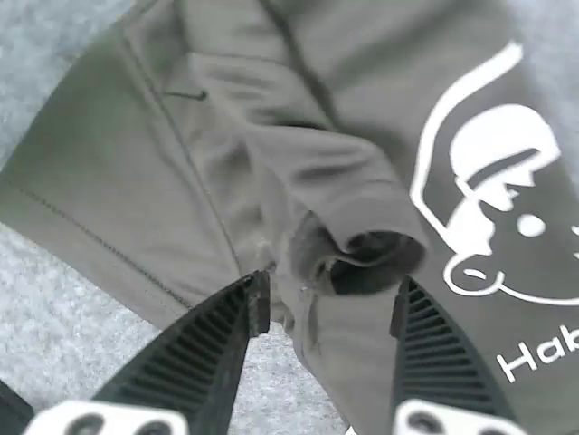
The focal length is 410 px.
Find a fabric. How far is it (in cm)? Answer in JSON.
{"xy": [223, 140], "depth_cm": 18.0}
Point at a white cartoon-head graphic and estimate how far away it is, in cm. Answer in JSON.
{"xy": [498, 151], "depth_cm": 17.7}
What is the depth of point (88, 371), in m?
0.23
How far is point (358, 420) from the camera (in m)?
0.24
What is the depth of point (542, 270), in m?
0.20
